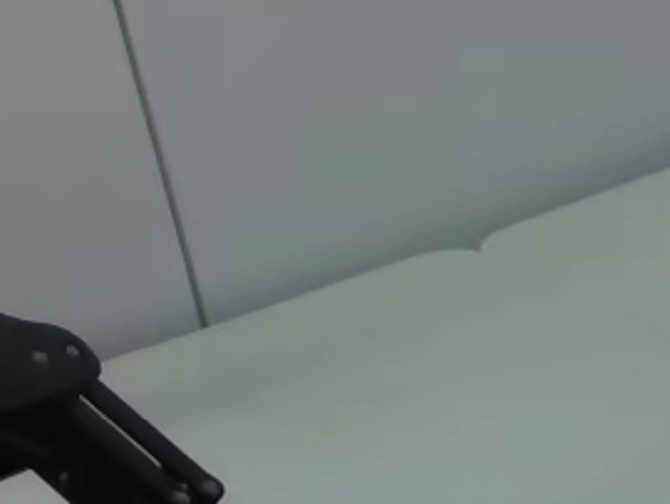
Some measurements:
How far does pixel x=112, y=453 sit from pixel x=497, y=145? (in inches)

Taking depth into account, pixel x=497, y=145 and pixel x=112, y=453 are 24.9 inches apart.

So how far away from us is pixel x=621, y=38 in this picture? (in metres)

From the lens, pixel x=621, y=38 is about 0.900 metres away.

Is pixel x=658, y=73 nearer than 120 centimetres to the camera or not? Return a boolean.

True

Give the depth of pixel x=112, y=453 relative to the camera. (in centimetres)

Seen from the camera, pixel x=112, y=453 lies at a depth of 28.2 centimetres.

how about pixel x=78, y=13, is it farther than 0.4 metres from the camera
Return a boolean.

True

